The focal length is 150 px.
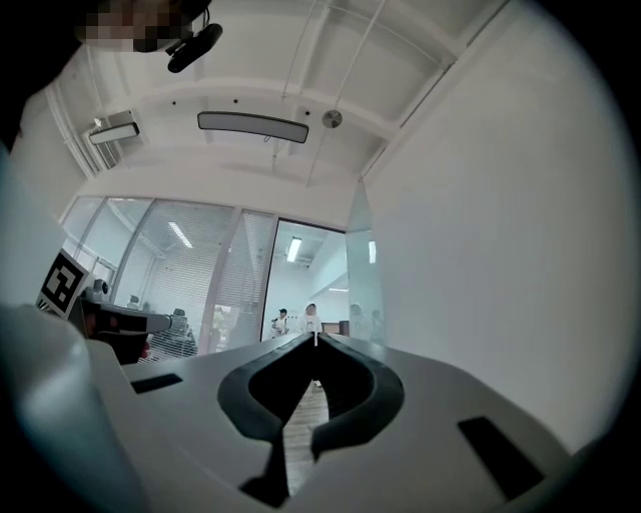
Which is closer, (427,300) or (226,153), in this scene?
(427,300)

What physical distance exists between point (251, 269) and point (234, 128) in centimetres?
142.6

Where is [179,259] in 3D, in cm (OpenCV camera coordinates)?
(-134.7, 0.9, 114.8)

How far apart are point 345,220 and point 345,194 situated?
546mm

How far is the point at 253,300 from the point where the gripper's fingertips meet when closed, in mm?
1342

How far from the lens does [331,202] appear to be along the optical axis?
2051 mm

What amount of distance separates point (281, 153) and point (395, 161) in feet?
5.80

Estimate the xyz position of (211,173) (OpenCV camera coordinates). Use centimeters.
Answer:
(-145.6, -113.8, 163.0)

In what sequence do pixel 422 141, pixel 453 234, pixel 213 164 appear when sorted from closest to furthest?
pixel 453 234
pixel 422 141
pixel 213 164

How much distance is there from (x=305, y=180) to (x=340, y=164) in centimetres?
85.3

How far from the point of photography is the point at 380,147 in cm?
206.9

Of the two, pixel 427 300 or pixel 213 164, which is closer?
pixel 427 300

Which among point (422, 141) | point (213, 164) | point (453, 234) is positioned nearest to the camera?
point (453, 234)

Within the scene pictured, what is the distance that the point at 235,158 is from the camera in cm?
185.8

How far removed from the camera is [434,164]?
42.79 inches

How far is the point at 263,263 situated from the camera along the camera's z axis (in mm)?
1437

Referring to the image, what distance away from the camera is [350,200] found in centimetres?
221.2

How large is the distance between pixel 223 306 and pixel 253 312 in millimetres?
272

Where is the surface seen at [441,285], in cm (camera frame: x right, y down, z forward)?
(89.9, 20.0, 93.4)

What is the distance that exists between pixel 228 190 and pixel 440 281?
2.35 meters

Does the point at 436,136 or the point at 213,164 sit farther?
the point at 213,164

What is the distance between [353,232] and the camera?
5.005 ft

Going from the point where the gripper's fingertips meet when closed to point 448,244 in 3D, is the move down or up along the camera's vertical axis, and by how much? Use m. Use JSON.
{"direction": "up", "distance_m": 0.150}

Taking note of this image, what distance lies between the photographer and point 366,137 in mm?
1944

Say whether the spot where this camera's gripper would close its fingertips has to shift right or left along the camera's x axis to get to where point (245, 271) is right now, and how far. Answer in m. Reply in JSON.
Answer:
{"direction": "left", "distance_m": 0.693}

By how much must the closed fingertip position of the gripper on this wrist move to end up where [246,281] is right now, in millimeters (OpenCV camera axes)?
(-669, 161, 1209)

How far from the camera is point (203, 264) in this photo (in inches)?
47.99
